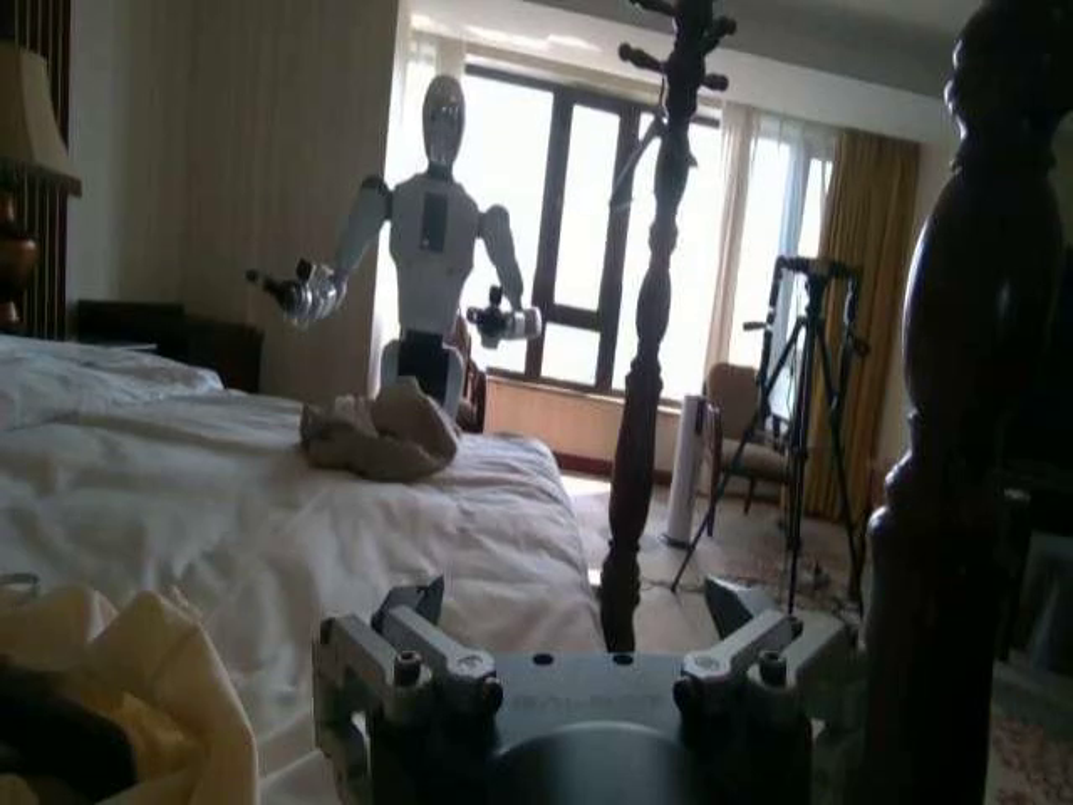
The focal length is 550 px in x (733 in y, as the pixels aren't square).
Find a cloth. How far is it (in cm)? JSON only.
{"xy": [352, 440], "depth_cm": 109.9}
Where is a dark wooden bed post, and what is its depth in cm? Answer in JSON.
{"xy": [990, 255], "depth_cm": 33.1}
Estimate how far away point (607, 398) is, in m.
4.486
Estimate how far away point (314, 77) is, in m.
3.256
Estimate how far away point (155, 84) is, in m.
2.862
